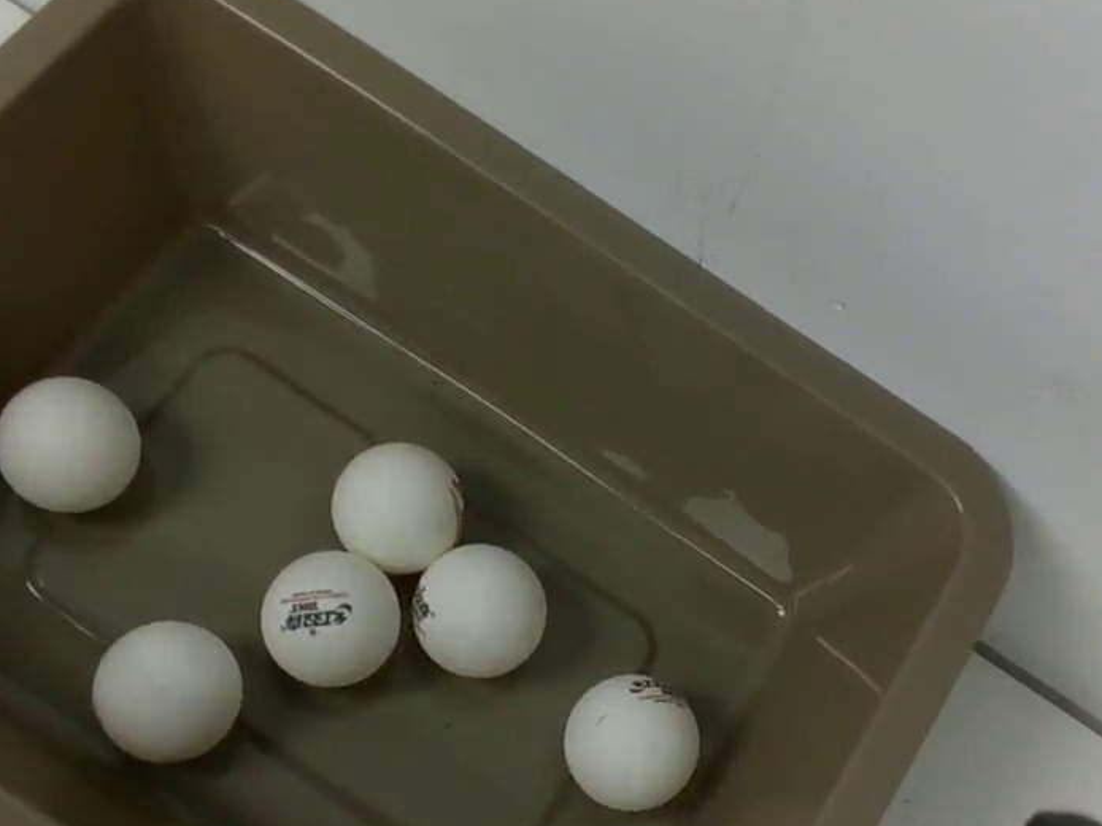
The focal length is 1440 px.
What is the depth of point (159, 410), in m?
0.439
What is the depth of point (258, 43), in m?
0.382
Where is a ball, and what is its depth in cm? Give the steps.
Position in the image: (475, 610)
Opposite edges: (412, 610), (545, 610)
Size in the image = 545 − 412 = 133 px
Physical size ≈ 3.6 cm
Depth = focal length × physical size ÷ size in the image = 1440 × 3.6 ÷ 133 = 39.0 cm
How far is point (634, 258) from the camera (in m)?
0.367
